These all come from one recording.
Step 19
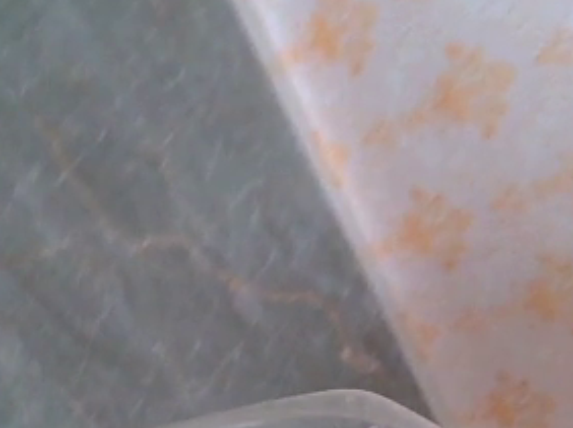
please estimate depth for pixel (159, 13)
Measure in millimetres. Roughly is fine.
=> Around 467 millimeters.
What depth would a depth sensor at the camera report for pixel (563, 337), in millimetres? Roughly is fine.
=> Around 516 millimeters.
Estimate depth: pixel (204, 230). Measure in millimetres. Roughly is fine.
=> Around 436 millimeters.
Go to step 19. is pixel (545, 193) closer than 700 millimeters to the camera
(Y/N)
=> Y.
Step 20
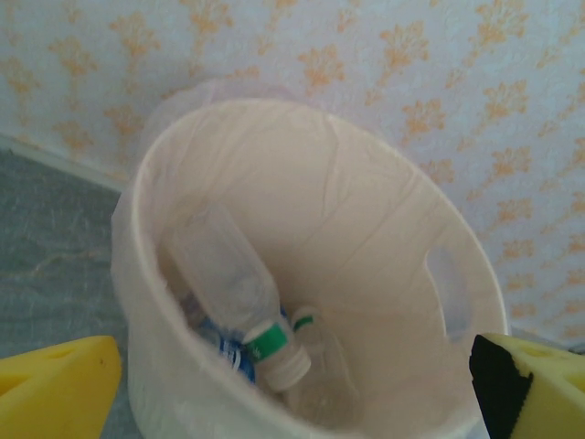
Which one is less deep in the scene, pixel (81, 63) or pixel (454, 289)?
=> Pixel (454, 289).
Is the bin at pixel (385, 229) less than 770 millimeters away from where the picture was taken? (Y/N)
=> Y.
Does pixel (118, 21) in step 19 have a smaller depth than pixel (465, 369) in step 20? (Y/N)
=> N.
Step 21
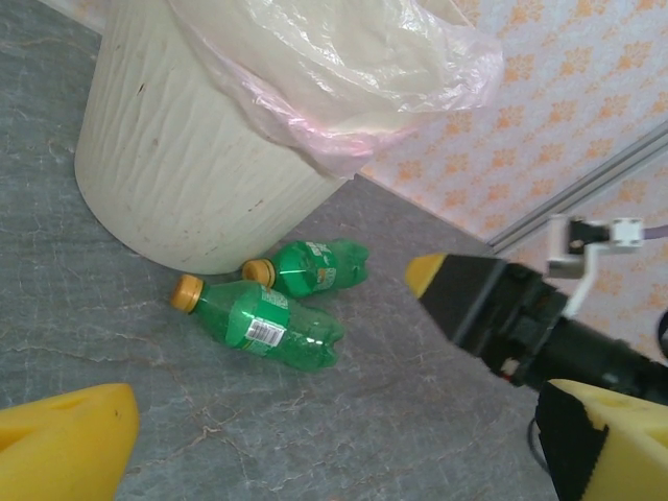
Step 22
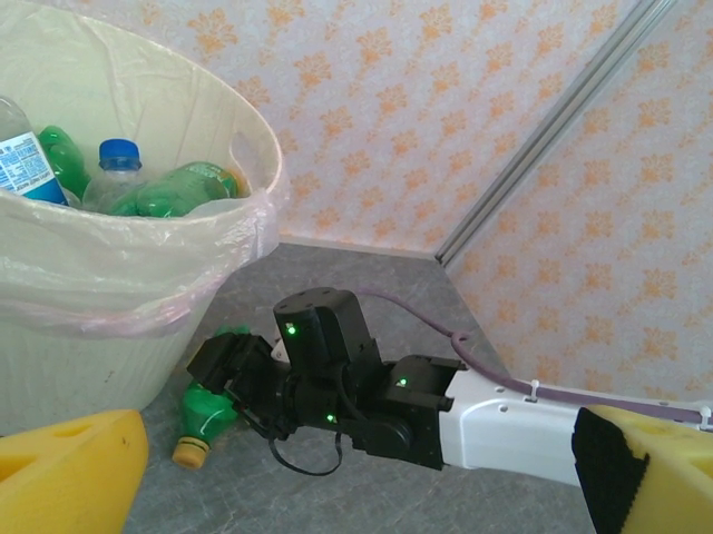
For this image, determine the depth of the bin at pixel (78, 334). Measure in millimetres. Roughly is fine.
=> Around 280 millimeters.
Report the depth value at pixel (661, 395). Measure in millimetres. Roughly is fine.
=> Around 676 millimeters.
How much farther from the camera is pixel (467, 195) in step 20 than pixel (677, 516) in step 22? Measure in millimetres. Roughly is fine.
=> 463 millimeters.
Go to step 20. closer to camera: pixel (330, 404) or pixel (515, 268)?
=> Pixel (330, 404).
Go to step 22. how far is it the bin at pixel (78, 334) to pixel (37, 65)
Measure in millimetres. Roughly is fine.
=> Around 252 millimeters.
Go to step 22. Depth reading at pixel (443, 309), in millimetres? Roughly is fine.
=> Around 867 millimeters.
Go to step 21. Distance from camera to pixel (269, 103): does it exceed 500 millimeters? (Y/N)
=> N.
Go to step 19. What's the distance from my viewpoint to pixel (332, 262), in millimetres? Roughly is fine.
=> Around 507 millimeters.
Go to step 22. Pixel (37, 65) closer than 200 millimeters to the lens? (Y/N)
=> N.
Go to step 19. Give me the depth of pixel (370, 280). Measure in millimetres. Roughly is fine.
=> Around 544 millimeters.
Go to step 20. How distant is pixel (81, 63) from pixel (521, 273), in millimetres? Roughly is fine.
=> Around 759 millimeters.
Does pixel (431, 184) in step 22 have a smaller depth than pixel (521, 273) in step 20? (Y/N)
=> N.
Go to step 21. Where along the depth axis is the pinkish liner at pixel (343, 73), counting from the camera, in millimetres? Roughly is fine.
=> Around 225 millimeters.
